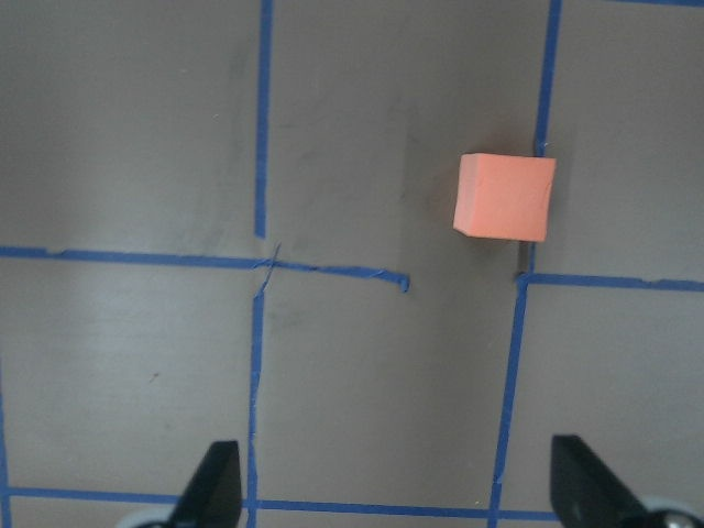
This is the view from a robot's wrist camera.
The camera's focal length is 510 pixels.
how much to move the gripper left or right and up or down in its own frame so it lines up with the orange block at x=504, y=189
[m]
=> It's 0.099 m right and 0.091 m up.
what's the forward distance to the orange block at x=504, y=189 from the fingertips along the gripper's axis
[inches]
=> It's 9.3 in.
